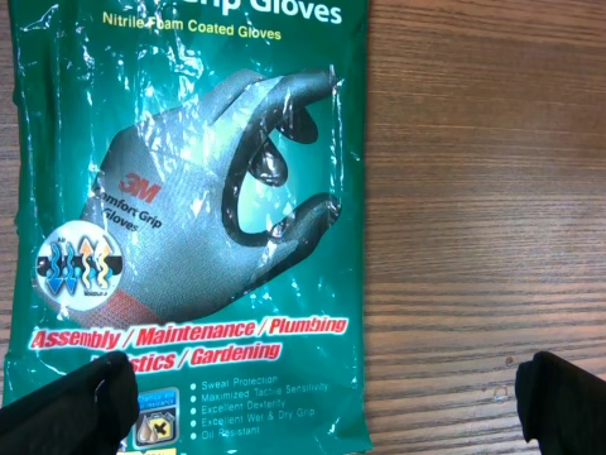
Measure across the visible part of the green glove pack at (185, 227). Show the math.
Actual span ≈ 12.9 cm
Edge pixels: (18, 227), (362, 227)
Span in pixels = 362 − 18 = 344 px
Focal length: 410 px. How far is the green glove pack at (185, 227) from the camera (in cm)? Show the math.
Depth = focal length × actual span ÷ span in pixels = 410 × 12.9 ÷ 344 = 15.4 cm
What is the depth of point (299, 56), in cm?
16.3
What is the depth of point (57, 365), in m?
0.144
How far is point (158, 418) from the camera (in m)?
0.149
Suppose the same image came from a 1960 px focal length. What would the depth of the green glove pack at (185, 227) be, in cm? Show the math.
Depth = focal length × actual span ÷ span in pixels = 1960 × 12.9 ÷ 344 = 73.5 cm
